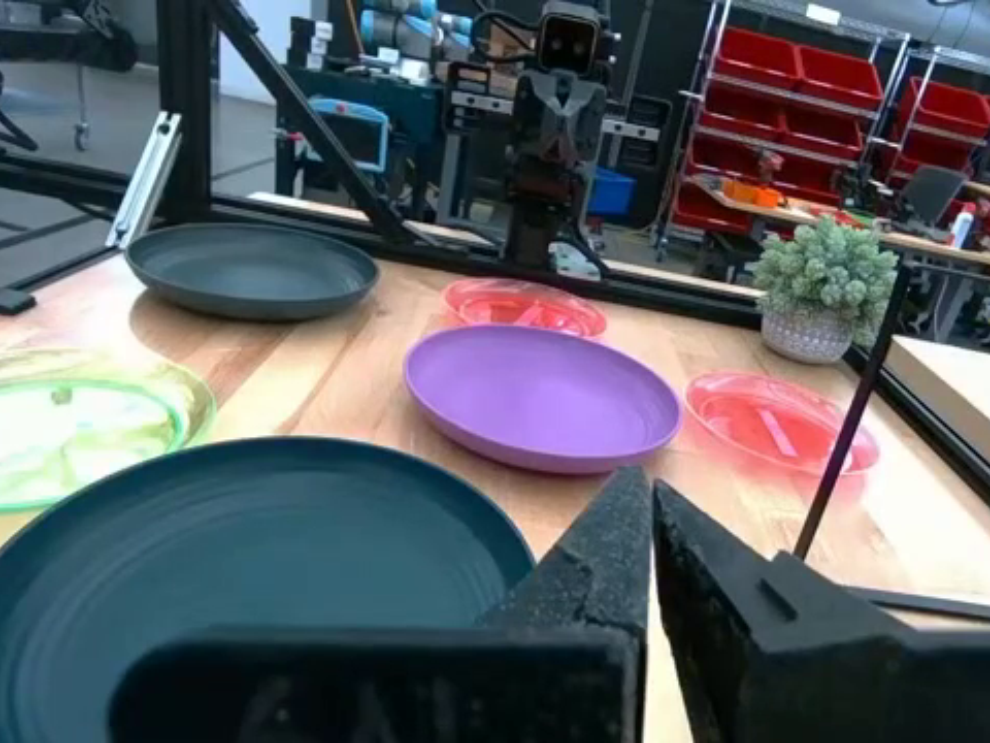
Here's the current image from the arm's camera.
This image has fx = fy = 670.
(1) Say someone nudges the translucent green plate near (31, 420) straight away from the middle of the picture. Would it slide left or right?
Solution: left
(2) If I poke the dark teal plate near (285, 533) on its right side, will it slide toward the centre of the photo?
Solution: no
